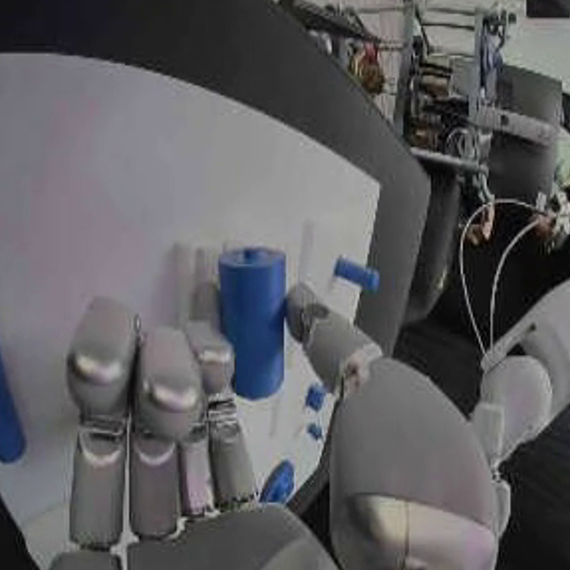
**Question:** What's the camera's distance to the point at <453, 209>? I need it in centimeters. Roughly is fine.
**Answer:** 124 cm

**Question:** Do you think the point at <271, 195> or the upright blue cylinder near <253, 320> is closer to the camera?
**Answer:** the upright blue cylinder near <253, 320>

**Question:** Checking: how far is the point at <406, 128> from my camera right now? I need it in centimeters. Roughly is fine.
**Answer:** 123 cm

**Question:** Find the distance between the point at <406, 128> and the upright blue cylinder near <253, 320>. I need it in centimeters. Roughly is fine.
**Answer:** 142 cm

